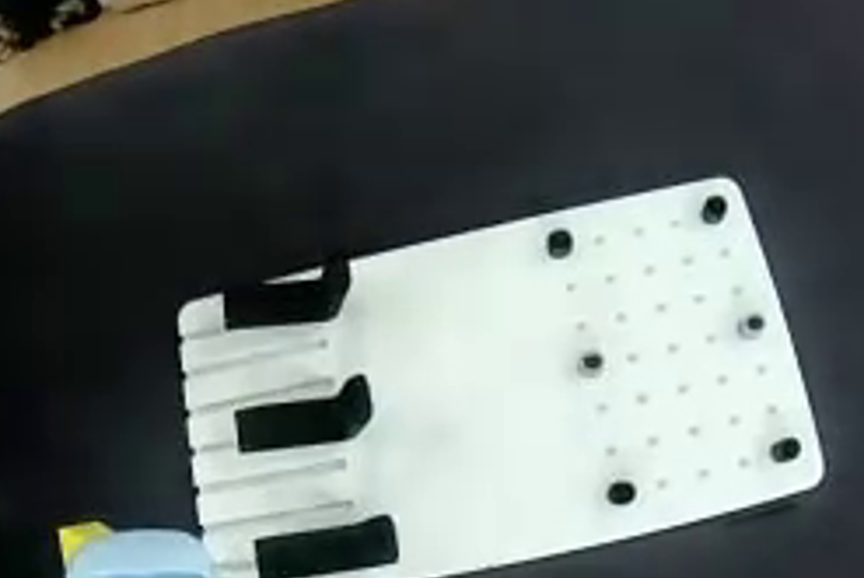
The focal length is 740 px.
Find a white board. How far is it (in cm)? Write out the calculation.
Position in the image: (536, 380)
Endpoints: (453, 239), (527, 557)
Apparent size = √((527 − 453)² + (557 − 239)²) = 326 px
Physical size ≈ 15.5 cm
Distance from the camera = focal length × physical size ÷ apparent size = 740 × 15.5 ÷ 326 = 35.2 cm
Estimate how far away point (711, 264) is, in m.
0.335
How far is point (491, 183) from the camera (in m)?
0.371
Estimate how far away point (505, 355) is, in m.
0.343
